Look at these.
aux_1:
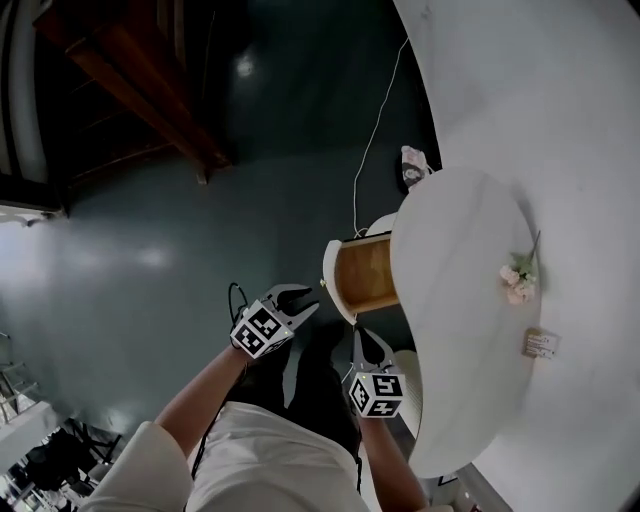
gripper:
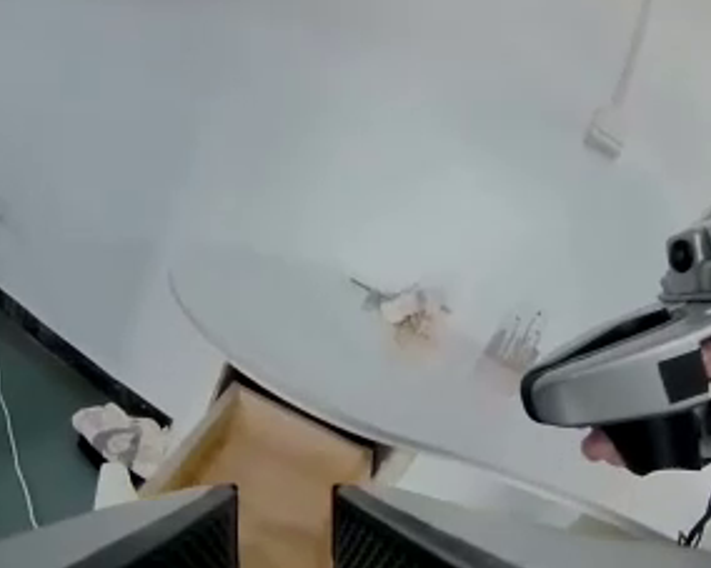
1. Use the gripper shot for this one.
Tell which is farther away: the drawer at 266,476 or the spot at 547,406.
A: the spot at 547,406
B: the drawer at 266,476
B: the drawer at 266,476
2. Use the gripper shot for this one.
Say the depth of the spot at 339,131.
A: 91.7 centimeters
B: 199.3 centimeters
A: 91.7 centimeters
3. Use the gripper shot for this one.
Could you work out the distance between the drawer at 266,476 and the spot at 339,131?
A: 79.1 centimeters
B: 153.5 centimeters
A: 79.1 centimeters
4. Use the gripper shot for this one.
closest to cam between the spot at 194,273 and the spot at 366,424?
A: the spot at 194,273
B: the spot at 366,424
B: the spot at 366,424
